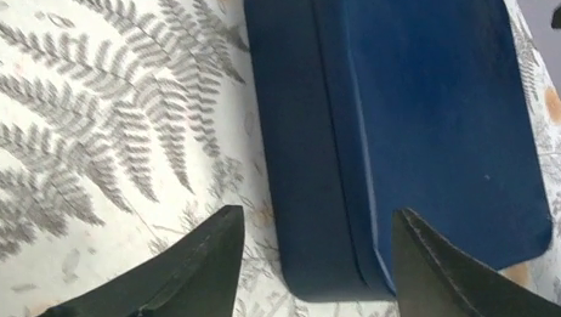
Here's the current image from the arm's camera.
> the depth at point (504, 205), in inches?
11.7 in.
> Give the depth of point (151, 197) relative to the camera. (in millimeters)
232 mm.
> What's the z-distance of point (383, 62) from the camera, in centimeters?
24.5 cm.
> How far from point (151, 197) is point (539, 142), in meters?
0.411 m.
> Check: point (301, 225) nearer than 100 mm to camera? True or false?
False.
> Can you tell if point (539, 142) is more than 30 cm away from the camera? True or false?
True.
